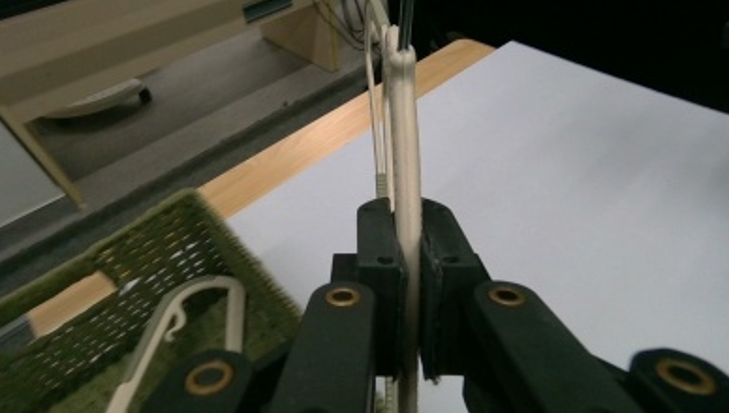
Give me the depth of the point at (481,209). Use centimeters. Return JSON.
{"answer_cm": 46.4}

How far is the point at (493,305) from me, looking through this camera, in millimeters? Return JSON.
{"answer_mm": 70}

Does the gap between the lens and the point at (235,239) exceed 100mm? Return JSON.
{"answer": true}

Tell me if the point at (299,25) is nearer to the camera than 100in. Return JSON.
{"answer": true}

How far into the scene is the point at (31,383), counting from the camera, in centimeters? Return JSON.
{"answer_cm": 31.6}

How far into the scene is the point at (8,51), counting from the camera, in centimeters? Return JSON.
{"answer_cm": 105.4}

